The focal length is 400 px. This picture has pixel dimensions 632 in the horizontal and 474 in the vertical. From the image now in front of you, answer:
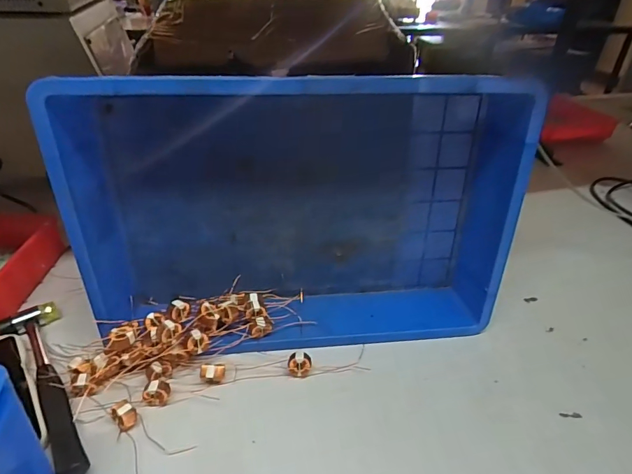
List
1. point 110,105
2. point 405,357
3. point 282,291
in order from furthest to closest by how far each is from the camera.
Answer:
point 282,291 → point 405,357 → point 110,105

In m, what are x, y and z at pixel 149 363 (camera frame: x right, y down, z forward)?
(-0.170, 0.129, 0.409)

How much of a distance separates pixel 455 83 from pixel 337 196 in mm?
173

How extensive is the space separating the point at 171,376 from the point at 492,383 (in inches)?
13.41

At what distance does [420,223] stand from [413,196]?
37mm

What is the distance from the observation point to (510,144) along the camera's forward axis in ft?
1.277

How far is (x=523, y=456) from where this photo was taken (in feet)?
1.174

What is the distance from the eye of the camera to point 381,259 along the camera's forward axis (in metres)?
0.505

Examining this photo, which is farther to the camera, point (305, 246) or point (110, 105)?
point (305, 246)

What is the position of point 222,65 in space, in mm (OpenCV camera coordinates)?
(-100, -185, 431)

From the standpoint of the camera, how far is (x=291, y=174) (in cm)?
44.1

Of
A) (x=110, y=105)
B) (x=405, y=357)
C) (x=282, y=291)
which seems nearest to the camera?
(x=110, y=105)

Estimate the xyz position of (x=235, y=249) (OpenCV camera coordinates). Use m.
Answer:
(-0.096, 0.014, 0.475)

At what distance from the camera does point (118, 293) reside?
0.450 meters

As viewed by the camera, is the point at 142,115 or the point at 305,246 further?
the point at 305,246

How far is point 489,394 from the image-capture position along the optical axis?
0.405m

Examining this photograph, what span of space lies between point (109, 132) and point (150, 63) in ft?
0.289

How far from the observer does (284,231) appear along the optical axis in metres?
0.467

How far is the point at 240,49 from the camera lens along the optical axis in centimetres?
44.4

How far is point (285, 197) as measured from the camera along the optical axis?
45.1 cm

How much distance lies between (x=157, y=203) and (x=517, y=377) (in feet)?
1.410

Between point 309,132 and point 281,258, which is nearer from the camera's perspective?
point 309,132

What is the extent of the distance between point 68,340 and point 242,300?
0.214 m
